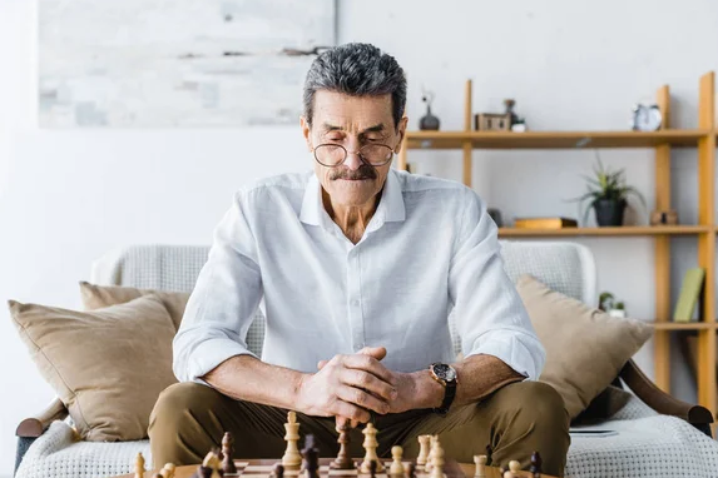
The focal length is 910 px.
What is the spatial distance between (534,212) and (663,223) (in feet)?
1.76

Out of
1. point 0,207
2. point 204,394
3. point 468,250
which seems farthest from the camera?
point 0,207

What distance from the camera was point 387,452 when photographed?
1.84m

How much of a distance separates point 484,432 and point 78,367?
48.7 inches

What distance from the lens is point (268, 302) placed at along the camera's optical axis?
199cm

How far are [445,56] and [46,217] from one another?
6.00ft

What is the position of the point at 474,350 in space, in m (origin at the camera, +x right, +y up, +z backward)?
(0.23, -0.23, -1.86)

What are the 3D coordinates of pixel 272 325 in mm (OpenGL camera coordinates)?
(-189, -191, -2004)

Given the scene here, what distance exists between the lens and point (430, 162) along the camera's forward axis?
3.98m

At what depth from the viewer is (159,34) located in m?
3.85

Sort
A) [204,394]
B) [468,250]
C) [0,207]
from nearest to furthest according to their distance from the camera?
[204,394]
[468,250]
[0,207]

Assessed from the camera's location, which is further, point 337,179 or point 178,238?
point 178,238

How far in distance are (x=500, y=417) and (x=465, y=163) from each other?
2311 millimetres

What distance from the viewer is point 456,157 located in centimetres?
399

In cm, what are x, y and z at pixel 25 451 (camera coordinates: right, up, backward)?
(-81, -52, -222)

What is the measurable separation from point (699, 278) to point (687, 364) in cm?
45

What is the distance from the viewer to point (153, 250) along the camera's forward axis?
283 cm

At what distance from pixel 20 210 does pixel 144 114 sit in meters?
0.66

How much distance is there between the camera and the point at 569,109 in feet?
13.0

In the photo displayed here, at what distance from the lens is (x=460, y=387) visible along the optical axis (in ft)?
5.54

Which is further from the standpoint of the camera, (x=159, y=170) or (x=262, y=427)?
(x=159, y=170)

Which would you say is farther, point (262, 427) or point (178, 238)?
point (178, 238)

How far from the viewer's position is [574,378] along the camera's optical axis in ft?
8.34
